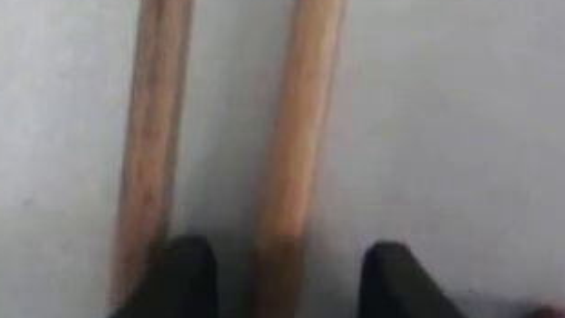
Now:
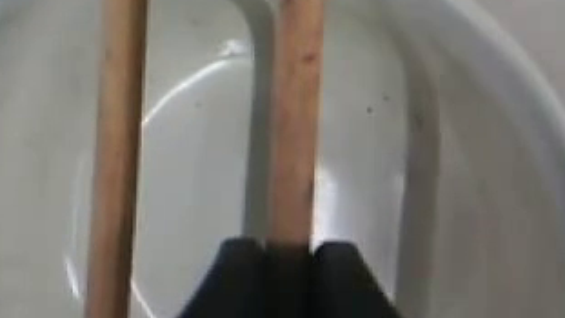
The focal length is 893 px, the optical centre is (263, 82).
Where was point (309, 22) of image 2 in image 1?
moved
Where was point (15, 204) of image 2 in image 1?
out of view
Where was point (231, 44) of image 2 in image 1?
out of view
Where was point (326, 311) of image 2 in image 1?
on the gripper
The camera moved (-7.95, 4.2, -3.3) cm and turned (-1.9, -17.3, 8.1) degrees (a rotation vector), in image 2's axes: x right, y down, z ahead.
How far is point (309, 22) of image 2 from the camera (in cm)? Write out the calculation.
Same point in image 1: it moved, so can't triangulate
Depth by eye ≈ 11.3 cm
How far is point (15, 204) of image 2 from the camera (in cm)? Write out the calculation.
Same point in image 1: out of view, so can't triangulate
Depth by eye ≈ 18.0 cm
